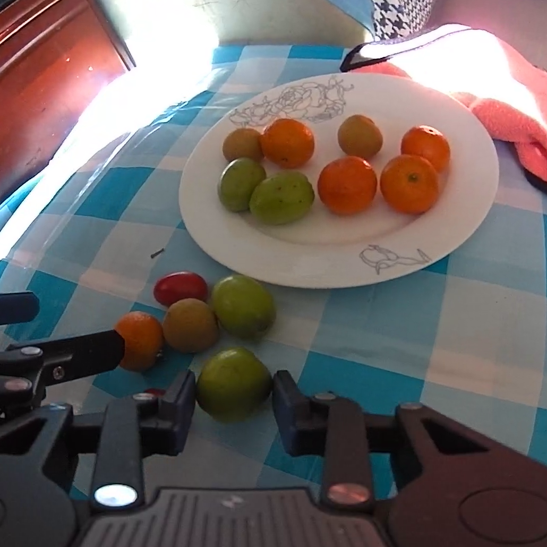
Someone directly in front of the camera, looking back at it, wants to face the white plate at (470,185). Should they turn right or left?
Left.
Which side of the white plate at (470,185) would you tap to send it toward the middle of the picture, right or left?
Right.
